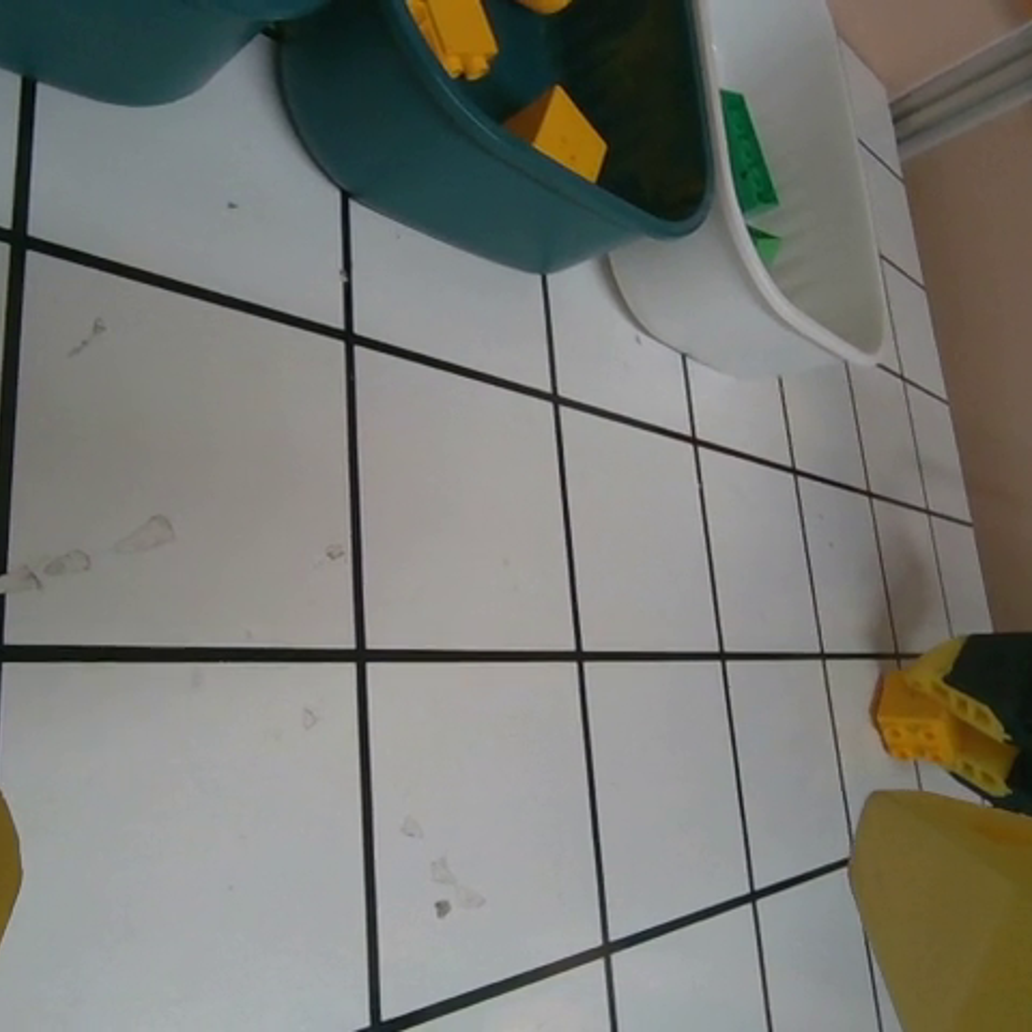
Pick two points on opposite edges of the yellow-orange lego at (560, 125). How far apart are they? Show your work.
Physical span ≈ 3.4 cm
Endpoints: (530, 105), (603, 155)
Span in pixels = √((603 − 530)² + (155 − 105)²) = 88 px
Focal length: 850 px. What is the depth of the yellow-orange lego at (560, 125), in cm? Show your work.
Depth = focal length × physical span / span in pixels = 850 × 3.4 / 88 = 32.8 cm
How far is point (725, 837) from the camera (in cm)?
34.9
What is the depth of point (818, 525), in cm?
46.8
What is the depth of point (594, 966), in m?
0.284
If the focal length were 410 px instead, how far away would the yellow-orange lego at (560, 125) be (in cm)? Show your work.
Depth = focal length × physical span / span in pixels = 410 × 3.4 / 88 = 15.8 cm
